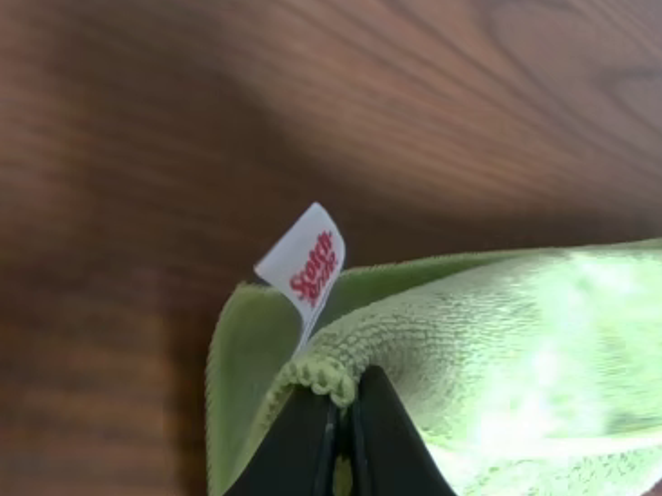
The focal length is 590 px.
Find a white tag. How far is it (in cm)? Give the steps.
Location: (302, 265)
Endpoints: (274, 248), (327, 295)
Size in the image = √((327 - 274)² + (295 - 248)²) = 71 px
Physical size ≈ 2.4 cm
Distance = focal length · physical size / size in the image = 590 · 2.4 / 71 = 19.9 cm
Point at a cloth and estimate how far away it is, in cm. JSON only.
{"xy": [572, 357], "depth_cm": 18.8}
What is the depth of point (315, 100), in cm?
21.7
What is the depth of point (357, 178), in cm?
22.0
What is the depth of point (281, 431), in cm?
6.9
